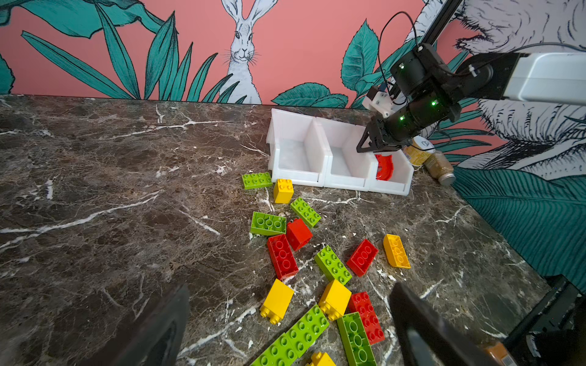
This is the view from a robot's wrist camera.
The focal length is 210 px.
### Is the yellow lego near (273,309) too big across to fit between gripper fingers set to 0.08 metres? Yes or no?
no

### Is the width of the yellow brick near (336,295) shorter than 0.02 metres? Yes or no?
no

